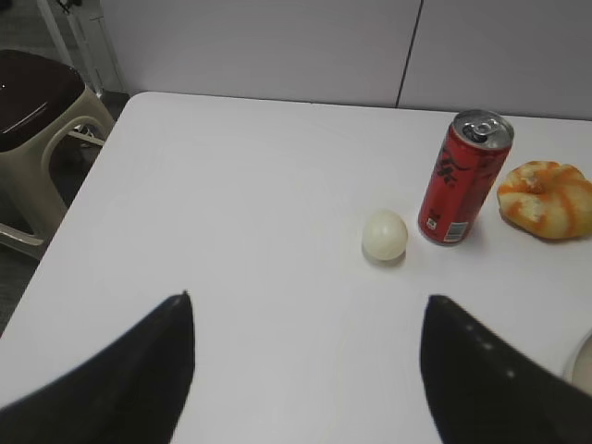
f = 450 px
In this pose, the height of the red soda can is 13.8 cm.
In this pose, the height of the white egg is 4.2 cm.
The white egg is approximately 4.4 cm in width.
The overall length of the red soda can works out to 14.3 cm.
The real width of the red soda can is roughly 5.5 cm.
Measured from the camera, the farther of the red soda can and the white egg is the white egg.
